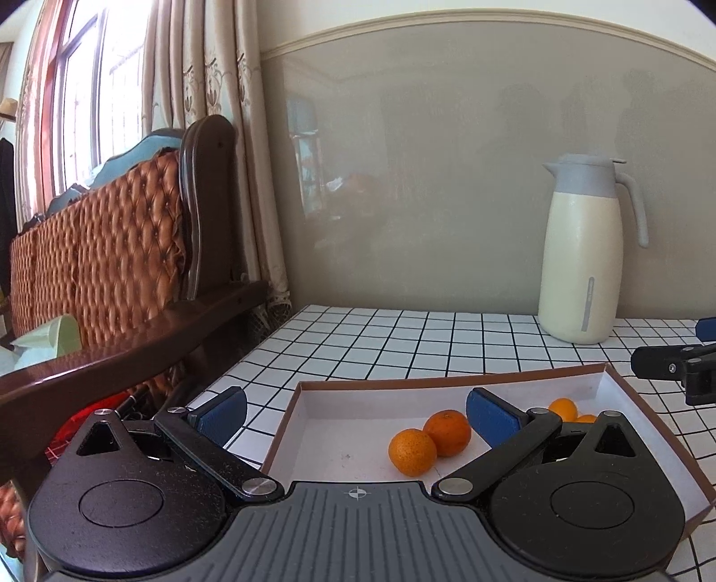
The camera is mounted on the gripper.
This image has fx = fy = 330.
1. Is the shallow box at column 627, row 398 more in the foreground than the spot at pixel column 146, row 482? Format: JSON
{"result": false}
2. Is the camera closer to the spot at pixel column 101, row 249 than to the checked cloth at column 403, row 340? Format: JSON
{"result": false}
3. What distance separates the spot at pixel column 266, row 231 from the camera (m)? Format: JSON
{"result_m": 0.637}
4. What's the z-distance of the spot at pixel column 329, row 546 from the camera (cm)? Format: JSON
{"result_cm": 4.5}
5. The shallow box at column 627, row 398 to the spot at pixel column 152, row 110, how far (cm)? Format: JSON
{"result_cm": 99.7}
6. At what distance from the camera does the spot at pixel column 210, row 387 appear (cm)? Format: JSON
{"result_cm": 39.7}
